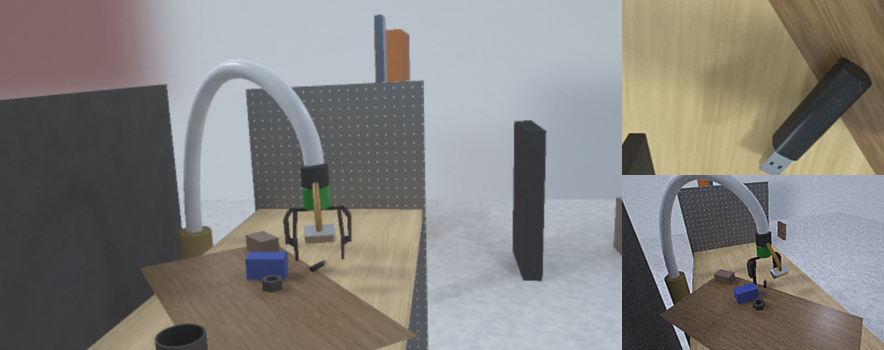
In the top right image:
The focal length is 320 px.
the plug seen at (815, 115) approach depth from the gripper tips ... 9 millimeters
